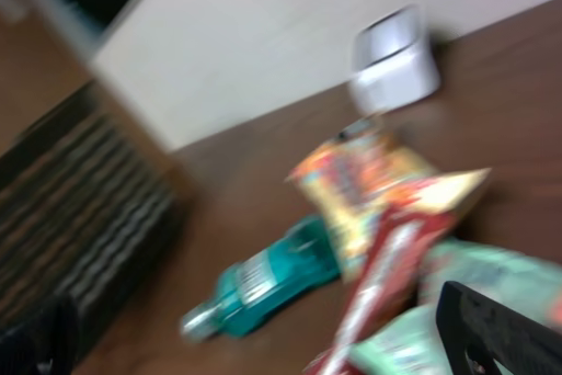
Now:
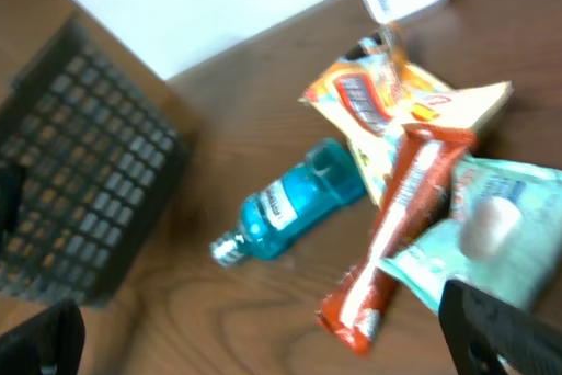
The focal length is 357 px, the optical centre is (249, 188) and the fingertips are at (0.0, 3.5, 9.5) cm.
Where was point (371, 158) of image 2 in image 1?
[347, 238]
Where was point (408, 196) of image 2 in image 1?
[381, 278]
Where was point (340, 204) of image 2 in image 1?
[316, 284]
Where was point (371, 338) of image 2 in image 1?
out of view
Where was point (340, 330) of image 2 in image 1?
out of view
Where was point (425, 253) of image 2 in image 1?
[395, 342]
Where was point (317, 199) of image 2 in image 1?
[292, 276]
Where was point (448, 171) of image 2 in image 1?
[422, 255]
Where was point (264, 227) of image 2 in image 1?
[235, 303]
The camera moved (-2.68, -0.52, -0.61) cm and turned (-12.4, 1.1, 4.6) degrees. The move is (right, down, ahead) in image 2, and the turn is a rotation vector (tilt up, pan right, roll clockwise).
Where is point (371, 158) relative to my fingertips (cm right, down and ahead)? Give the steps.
Same point in image 1: (347, 238)
Lens distortion: small
With the camera's turn undone = (347, 238) rotated by (12.4, -1.1, -4.6) degrees = (340, 153)
Parallax in x = 340 − 371 = -31 px
Pixels from centre = 340 − 249 = 91 px
Depth = (focal length × move right − pixels from centre × move ahead) ÷ parallax = (357 × (-2.68) − 91 × (-0.61)) ÷ (-31) = (-956.76 − (-55.51)) ÷ (-31) = -901.25 ÷ (-31) = 29.1 cm
Right of the camera = (x − centre x) × depth ÷ focal length = (371 − 249) × 29.1 ÷ 357 = 9.9 cm
Down from the camera = (y − centre y) × depth ÷ focal length = (158 − 188) × 29.1 ÷ 357 = -2.4 cm
From the fingertips = (right, down, depth) − fingertips = (9.9, -2.4, 29.1) − (0.0, 3.5, 9.5) = (9.9, -5.9, 19.6) cm
Would the fingertips close on that exact spot? no
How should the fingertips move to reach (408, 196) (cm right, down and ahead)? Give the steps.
Same point in image 1: (381, 278)
Lens distortion: small
With the camera's turn undone = (381, 278) rotated by (12.4, -1.1, -4.6) degrees = (373, 189)
Parallax in x = 373 − 408 = -35 px
Pixels from centre = 373 − 249 = 124 px
Depth = (focal length × move right − pixels from centre × move ahead) ÷ parallax = (357 × (-2.68) − 124 × (-0.61)) ÷ (-35) = (-956.76 − (-75.64)) ÷ (-35) = -881.12 ÷ (-35) = 25.2 cm
Right of the camera = (x − centre x) × depth ÷ focal length = (408 − 249) × 25.2 ÷ 357 = 11.2 cm
Down from the camera = (y − centre y) × depth ÷ focal length = (196 − 188) × 25.2 ÷ 357 = 0.6 cm
From the fingertips = (right, down, depth) − fingertips = (11.2, 0.6, 25.2) − (0.0, 3.5, 9.5) = (11.2, -2.9, 15.7) cm
Would the fingertips close on that exact spot? no
